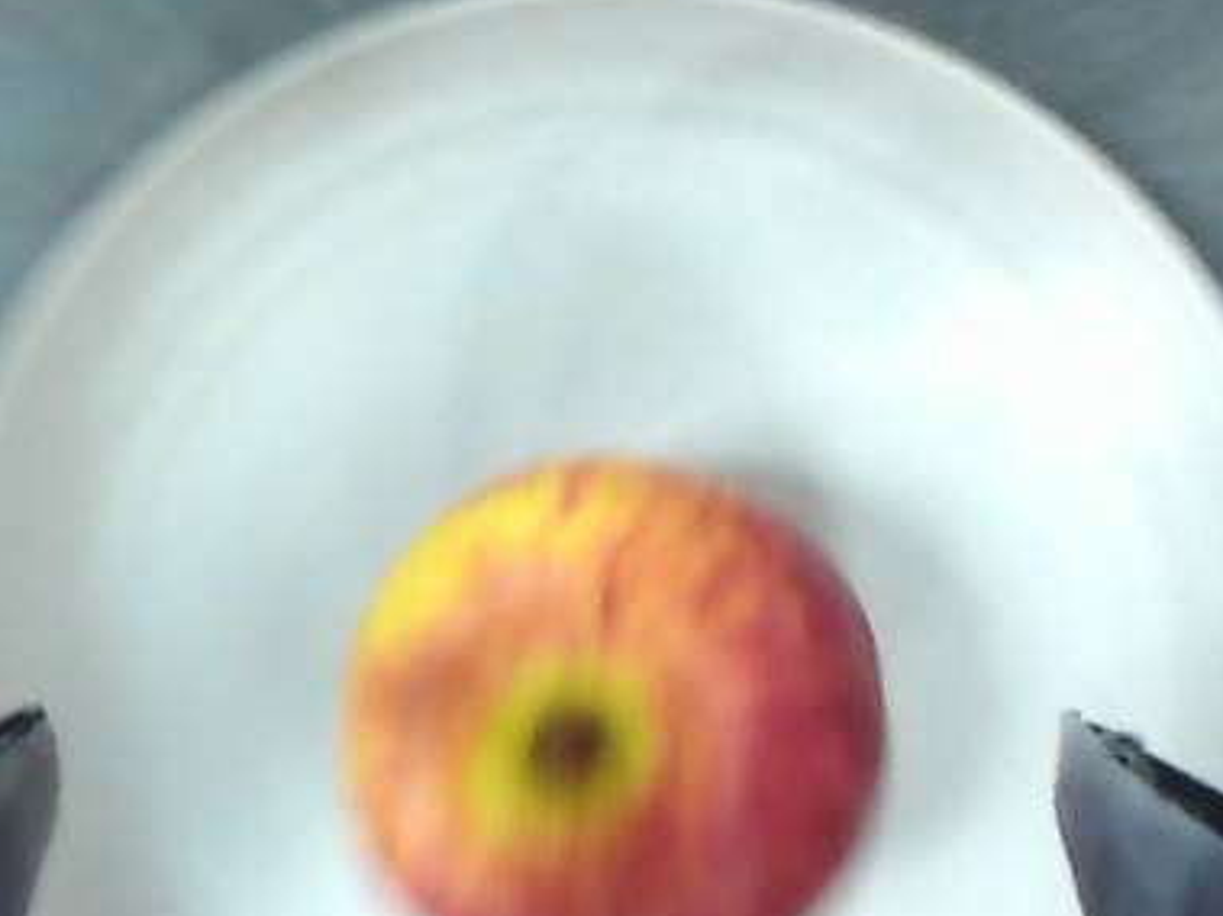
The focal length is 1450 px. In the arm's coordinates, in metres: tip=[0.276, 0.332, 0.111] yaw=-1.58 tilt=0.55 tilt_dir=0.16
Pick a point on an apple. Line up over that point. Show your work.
Apple: pixel (614, 717)
Spot straight below the gripper: (615, 743)
Offset right in the picture: about 0.000 m
Offset up in the picture: about 0.002 m
Picture right, in the arm's axes = (cos(yaw), sin(yaw)) = (cos(-1.58), sin(-1.58)) = (-0.009, -1.000)
Picture up, in the arm's axes = (-sin(yaw), cos(yaw)) = (1.000, -0.009)
Move = offset right * picture right + offset up * picture up = 0.000 * (-0.009, -1.000) + 0.002 * (1.000, -0.009) = (0.002, 0.000) m
Goal = tip + move = (0.276, 0.332) + (0.002, 0.000) = (0.278, 0.332) m
Length of the move = sqrt(0.002^2 + 0.000^2) = 0.002 m
Already lined up (within 0.02 m)? 0.002 < 0.02, so yes
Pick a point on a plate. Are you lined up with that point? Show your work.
Plate: pixel (921, 282)
Spot straight below the gripper: (615, 743)
Offset right in the picture: about 0.043 m
Offset up in the picture: about 0.069 m
Picture right, in the arm's axes = (cos(yaw), sin(yaw)) = (cos(-1.58), sin(-1.58)) = (-0.009, -1.000)
Picture up, in the arm's axes = (-sin(yaw), cos(yaw)) = (1.000, -0.009)
Move = offset right * picture right + offset up * picture up = 0.043 * (-0.009, -1.000) + 0.069 * (1.000, -0.009) = (0.069, -0.044) m
Goal = tip + move = (0.276, 0.332) + (0.069, -0.044) = (0.345, 0.288) m
Length of the move = sqrt(0.069^2 + (-0.044)^2) = 0.082 m
Lined up (within 0.02 m)? 0.082 >= 0.02, so no
